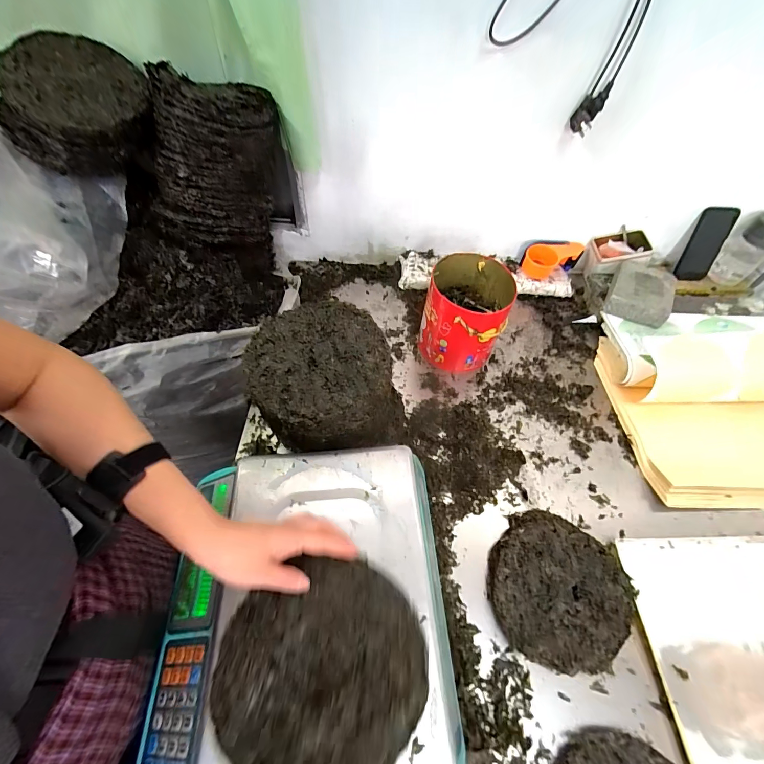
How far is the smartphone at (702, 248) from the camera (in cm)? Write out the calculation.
Edges: (725, 207), (684, 281)
Real span across the view ≈ 20.9 cm
Apparent span = sqrt((725 - 684)^2 + (281 - 207)^2) = 85 px
Focal length ≈ 360 px
Depth = focal length * real span / apparent span = 360 * 20.9 / 85 = 88.5 cm
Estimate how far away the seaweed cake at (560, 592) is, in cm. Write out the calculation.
Edges: (560, 516), (560, 673)
Real span across the view ≈ 23.4 cm
Apparent span = 673 - 516 = 157 px
Depth = focal length * real span / apparent span = 360 * 23.4 / 157 = 53.7 cm
